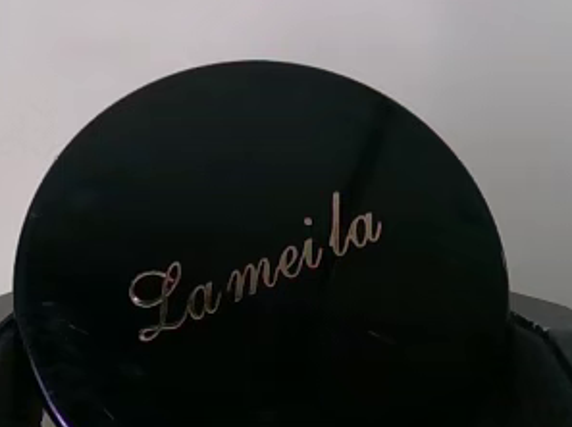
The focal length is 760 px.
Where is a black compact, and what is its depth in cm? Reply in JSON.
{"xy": [264, 308], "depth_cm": 7.8}
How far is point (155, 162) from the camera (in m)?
0.081
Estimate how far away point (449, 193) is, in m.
0.079
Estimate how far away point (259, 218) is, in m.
0.080
